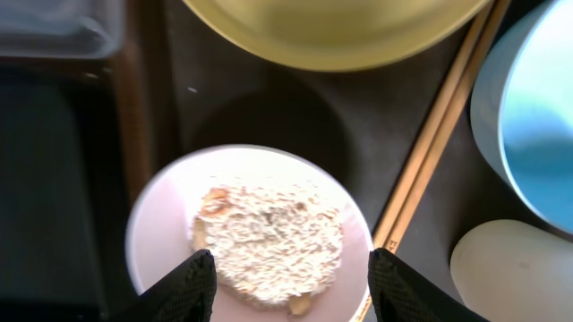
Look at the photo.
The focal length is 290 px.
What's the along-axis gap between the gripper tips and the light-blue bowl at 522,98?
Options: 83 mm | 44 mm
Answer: 83 mm
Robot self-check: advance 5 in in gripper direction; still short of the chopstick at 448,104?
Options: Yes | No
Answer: No
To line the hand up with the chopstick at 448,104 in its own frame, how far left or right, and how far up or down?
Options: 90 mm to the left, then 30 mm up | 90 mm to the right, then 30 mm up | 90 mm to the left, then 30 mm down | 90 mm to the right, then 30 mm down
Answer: 90 mm to the right, then 30 mm up
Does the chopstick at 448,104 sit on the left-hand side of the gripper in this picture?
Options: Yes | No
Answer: No
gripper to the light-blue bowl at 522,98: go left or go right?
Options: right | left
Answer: right
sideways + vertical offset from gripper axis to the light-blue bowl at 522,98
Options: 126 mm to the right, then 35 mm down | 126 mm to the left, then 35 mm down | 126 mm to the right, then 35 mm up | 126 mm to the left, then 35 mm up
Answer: 126 mm to the right, then 35 mm up
